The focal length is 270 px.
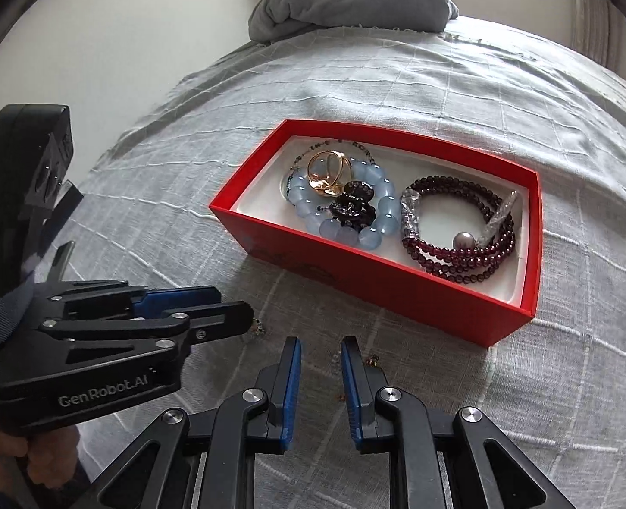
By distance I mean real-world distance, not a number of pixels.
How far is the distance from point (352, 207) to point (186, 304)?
11.2cm

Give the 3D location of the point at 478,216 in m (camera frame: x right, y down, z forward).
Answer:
(0.089, -0.022, 0.123)

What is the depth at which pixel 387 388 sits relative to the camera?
3.00 inches

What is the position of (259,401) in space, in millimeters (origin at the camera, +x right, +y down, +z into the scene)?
(-17, 45, 72)

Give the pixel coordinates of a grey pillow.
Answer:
[350, 4]

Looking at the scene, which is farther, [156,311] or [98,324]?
[156,311]

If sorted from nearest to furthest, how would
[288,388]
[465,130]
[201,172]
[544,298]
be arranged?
[288,388] < [544,298] < [465,130] < [201,172]

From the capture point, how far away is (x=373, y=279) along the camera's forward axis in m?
0.122

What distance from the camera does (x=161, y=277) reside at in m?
0.215

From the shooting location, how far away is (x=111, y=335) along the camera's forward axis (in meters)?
0.075

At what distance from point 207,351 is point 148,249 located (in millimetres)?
148

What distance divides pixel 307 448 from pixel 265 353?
63 millimetres

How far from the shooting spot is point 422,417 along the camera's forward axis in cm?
6.1

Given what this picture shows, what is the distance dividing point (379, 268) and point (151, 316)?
127 millimetres

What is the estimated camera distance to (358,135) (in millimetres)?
164

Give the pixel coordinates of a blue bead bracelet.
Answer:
(345, 231)

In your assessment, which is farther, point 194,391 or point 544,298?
point 194,391

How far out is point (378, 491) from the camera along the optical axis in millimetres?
94

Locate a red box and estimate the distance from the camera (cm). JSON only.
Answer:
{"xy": [389, 292], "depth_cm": 12.6}

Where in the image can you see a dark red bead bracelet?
(462, 257)

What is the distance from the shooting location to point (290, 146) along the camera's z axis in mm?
185
